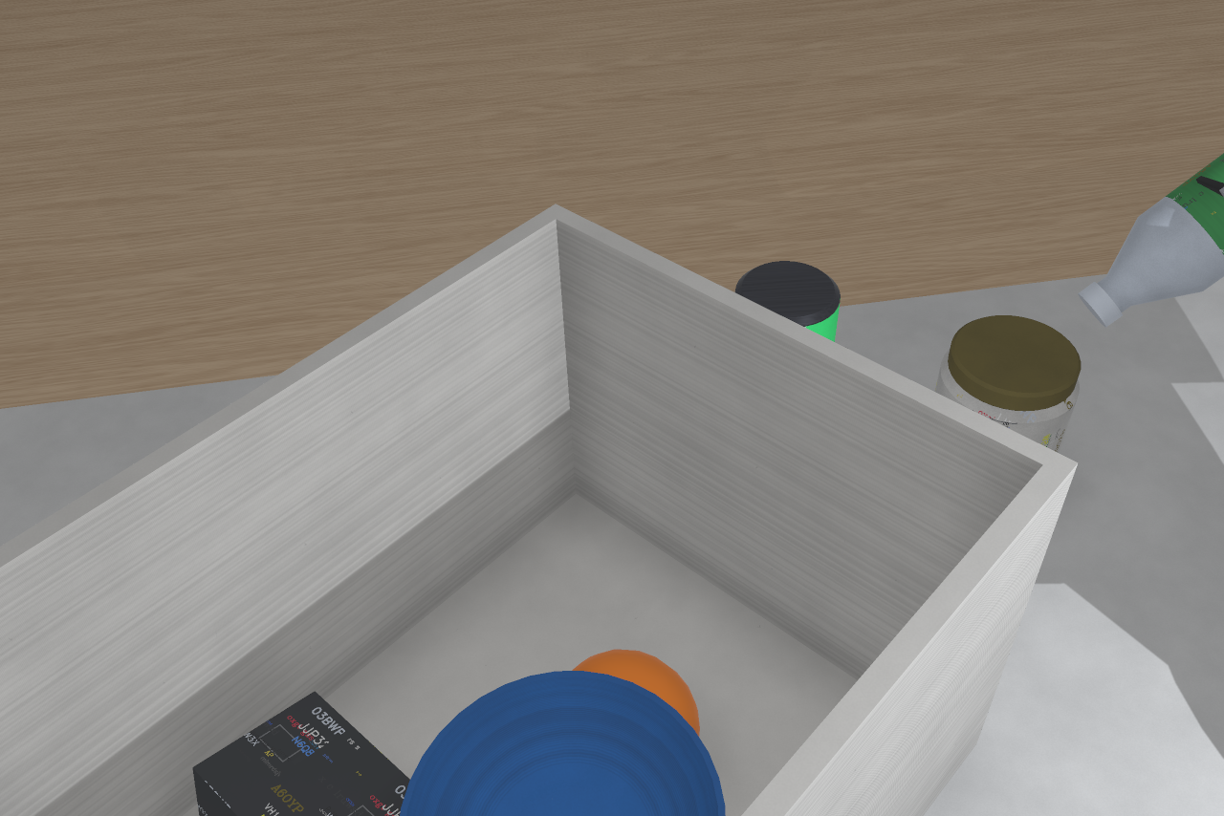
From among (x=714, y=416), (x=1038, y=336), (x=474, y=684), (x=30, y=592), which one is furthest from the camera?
(x=1038, y=336)

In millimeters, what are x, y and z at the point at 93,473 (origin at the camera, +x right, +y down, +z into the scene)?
(-358, 45, 793)

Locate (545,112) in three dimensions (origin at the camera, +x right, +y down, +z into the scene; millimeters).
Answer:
(-166, -739, 2872)

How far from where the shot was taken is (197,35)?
324.1 cm

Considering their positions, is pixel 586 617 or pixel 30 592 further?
pixel 586 617

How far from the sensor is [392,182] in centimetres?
265.6

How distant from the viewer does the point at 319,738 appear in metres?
0.558

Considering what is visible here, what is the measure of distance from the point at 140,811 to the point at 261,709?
2.94 inches

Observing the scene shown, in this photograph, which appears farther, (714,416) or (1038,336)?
(1038,336)

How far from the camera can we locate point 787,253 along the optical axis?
2.410 m

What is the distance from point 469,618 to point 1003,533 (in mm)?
349

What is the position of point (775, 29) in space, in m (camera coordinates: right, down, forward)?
(0.450, -1.045, 3.171)

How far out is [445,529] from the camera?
66.7 cm

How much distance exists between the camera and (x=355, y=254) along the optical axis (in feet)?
8.041

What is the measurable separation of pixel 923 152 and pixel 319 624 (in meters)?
2.359

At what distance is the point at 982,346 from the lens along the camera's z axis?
2.351 ft

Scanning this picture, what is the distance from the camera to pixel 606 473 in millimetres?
721

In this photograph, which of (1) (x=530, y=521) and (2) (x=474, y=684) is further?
(1) (x=530, y=521)

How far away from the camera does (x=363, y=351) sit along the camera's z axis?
548 mm

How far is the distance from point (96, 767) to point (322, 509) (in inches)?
6.18

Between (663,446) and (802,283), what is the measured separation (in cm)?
15.1

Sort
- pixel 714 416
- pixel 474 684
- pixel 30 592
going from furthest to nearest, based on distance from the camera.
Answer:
pixel 474 684, pixel 714 416, pixel 30 592

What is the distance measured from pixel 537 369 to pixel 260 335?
1727 millimetres
